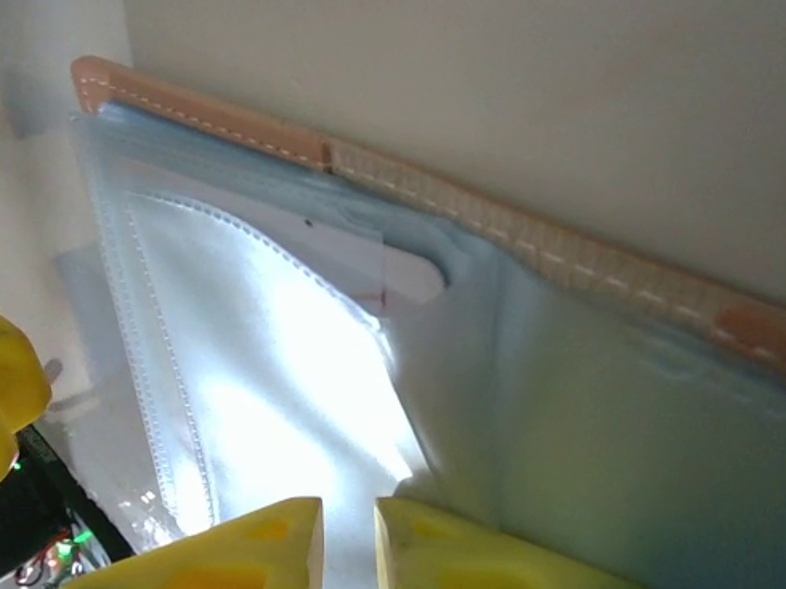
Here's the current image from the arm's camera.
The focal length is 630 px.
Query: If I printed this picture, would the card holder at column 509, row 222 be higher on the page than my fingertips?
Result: yes
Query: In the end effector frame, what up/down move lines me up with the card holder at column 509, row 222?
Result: up: 5.2 cm
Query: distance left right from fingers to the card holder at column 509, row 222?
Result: right: 1.4 cm
